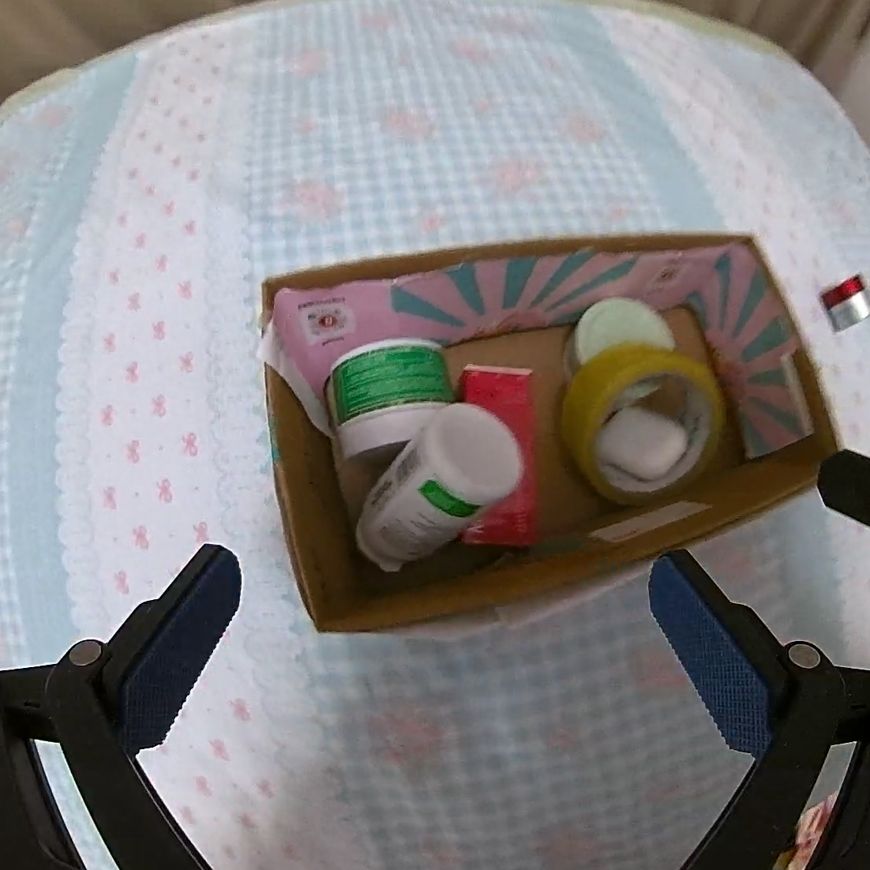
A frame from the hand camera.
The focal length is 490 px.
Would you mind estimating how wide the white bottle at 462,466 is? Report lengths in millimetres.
approx. 42 mm

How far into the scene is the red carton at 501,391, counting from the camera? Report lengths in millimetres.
approx. 272 mm

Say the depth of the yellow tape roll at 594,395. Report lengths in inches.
approx. 10.0 in

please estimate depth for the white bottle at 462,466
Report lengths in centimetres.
approx. 19.2 cm

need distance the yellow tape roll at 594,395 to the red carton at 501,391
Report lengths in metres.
approx. 0.052 m

